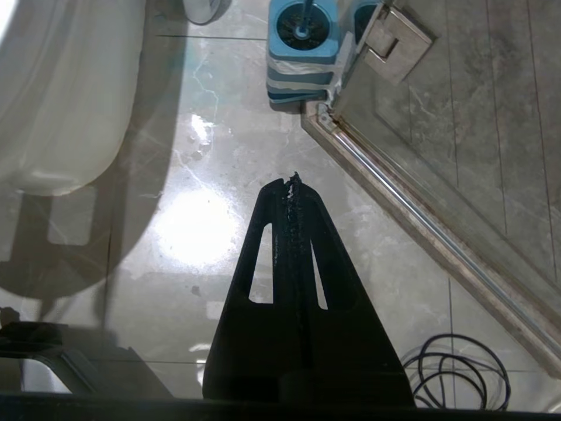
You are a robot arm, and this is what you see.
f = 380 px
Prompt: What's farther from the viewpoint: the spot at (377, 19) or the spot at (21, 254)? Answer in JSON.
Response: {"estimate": "spot at (21, 254)"}

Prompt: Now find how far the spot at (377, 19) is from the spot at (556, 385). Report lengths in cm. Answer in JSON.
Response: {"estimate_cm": 61.4}

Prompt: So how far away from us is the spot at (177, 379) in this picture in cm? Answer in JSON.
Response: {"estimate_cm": 58.4}

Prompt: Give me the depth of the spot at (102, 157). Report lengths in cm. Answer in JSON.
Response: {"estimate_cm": 61.4}

